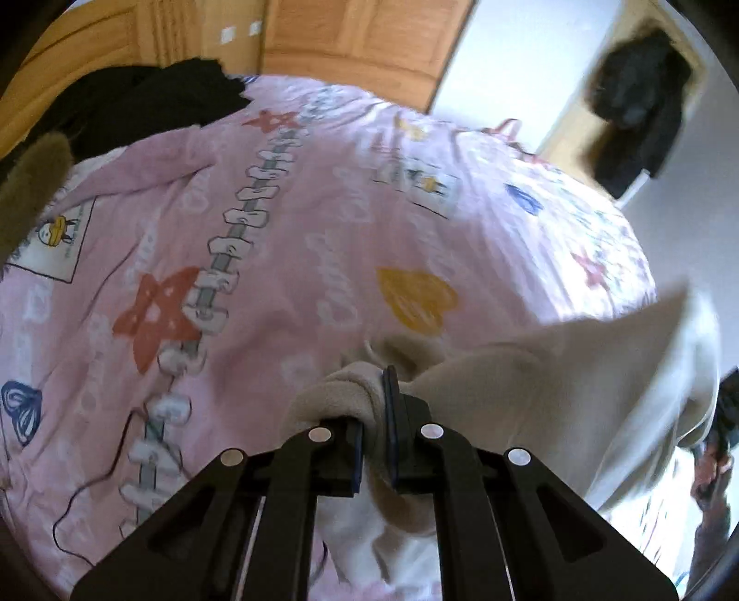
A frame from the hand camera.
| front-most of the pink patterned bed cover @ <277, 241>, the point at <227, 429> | point at <227, 429> |
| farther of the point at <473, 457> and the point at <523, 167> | point at <523, 167> |
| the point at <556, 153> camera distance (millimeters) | 1478 |
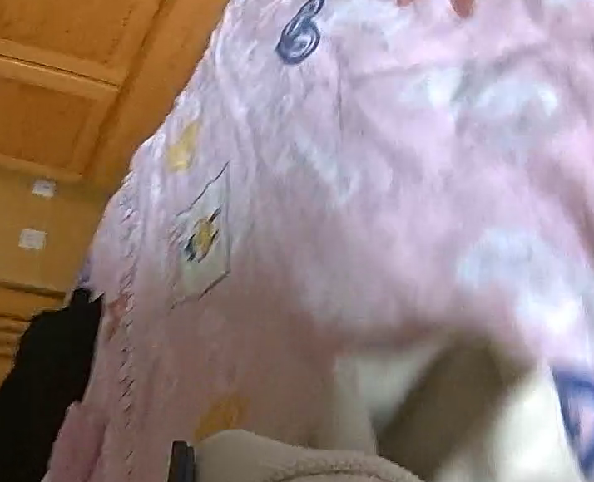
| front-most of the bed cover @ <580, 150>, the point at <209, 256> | bed cover @ <580, 150> |
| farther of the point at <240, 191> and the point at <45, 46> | point at <45, 46> |
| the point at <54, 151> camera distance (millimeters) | 1768 |
